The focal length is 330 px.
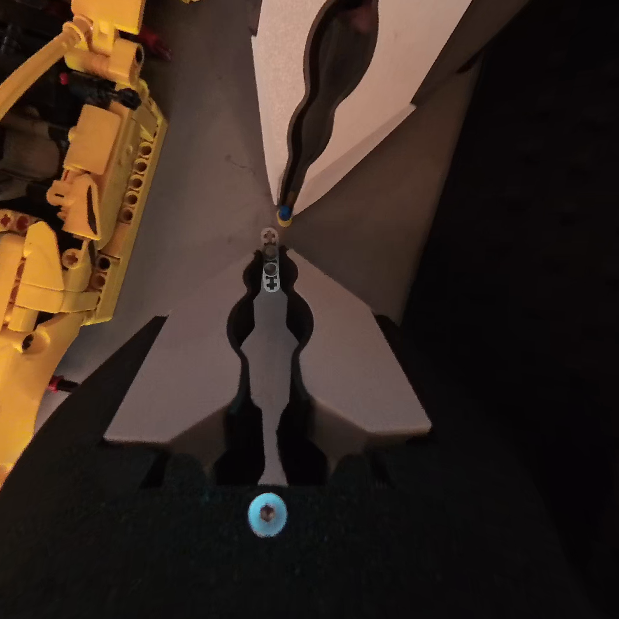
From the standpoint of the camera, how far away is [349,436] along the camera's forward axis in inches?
2.72

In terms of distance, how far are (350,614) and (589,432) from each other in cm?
16.2

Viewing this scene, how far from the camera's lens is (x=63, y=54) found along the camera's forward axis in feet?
0.32

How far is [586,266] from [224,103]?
7.13 inches

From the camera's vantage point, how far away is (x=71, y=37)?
9.8 centimetres

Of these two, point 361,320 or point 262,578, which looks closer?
point 262,578

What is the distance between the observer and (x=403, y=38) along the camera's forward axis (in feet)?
0.32

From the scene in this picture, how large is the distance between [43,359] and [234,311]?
3.11 inches

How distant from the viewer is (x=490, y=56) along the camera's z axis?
0.16m

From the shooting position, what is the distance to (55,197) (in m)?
0.11

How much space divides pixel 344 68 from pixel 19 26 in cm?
13.6

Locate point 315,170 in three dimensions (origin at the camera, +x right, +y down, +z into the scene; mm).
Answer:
(2, -56, 128)

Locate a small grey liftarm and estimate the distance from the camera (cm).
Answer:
[270, 266], 14.3 cm

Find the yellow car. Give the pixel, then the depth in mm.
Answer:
(9, 163), 123 mm

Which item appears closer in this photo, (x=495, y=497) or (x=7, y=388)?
(x=495, y=497)

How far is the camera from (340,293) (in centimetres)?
10.7

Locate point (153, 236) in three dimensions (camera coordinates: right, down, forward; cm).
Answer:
(-7.8, -3.6, 15.3)

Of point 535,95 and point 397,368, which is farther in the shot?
point 535,95

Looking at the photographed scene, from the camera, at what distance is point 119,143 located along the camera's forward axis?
0.12 metres
